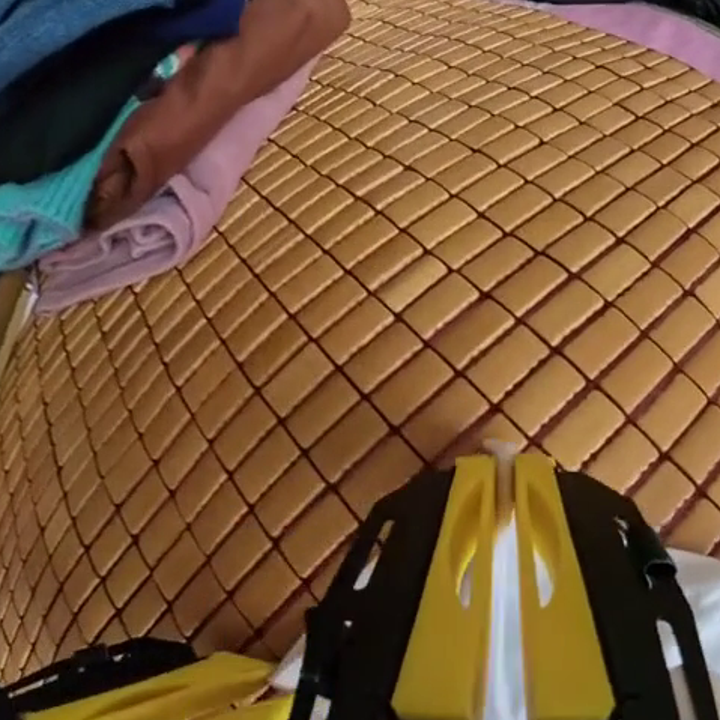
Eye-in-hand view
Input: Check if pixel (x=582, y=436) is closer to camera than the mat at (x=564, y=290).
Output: Yes.
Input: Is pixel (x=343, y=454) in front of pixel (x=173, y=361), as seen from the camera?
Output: Yes.
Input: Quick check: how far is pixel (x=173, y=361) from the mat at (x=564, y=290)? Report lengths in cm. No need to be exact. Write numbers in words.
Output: Twenty-two centimetres.
